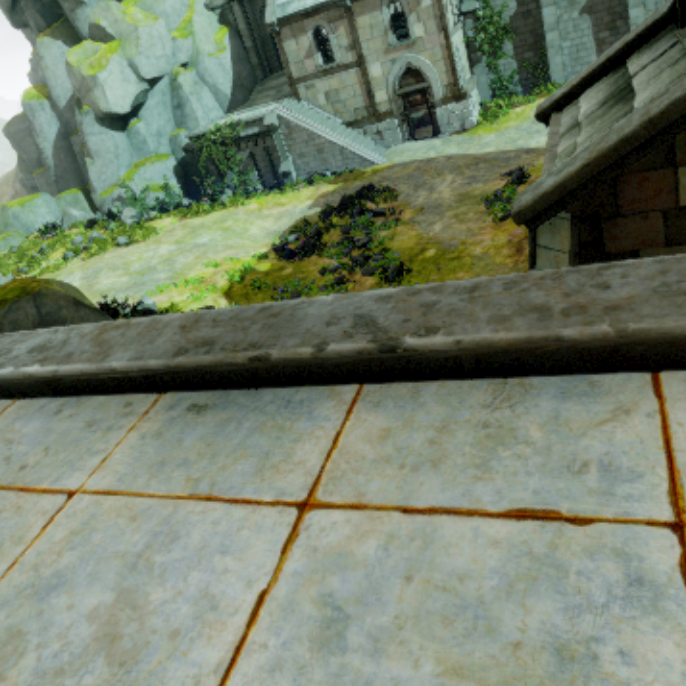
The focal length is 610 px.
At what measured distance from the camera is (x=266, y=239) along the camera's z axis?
84.1 feet

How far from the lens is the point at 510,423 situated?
258 centimetres

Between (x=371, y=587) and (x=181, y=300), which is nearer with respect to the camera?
(x=371, y=587)

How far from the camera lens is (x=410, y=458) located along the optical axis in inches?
101

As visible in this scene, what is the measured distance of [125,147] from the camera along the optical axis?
109 ft

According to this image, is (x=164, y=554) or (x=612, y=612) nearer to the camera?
(x=612, y=612)

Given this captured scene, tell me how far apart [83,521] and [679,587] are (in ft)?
7.76

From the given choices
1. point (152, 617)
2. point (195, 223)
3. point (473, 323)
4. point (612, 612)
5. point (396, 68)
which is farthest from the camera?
point (396, 68)

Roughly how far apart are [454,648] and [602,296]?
64.3 inches

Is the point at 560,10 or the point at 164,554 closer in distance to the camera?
the point at 164,554

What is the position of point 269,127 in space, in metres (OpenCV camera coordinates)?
(-3.71, -10.85, 30.11)

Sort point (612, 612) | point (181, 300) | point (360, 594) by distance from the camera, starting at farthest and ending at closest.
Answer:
point (181, 300) > point (360, 594) > point (612, 612)

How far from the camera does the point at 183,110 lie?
33.7 m

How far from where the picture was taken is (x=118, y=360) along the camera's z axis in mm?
3673

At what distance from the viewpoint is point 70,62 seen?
31.6 m

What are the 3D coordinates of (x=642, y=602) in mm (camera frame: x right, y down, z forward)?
(832, 718, 1809)

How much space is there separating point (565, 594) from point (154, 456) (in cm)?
203

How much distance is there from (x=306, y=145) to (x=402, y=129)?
5.04 meters

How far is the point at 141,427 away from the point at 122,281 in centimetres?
2006

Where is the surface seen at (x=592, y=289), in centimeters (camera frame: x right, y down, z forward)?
(112, -25, 283)

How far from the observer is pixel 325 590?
2.13 metres

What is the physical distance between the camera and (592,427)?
95.7 inches

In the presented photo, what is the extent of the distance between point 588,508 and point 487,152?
26.2 meters
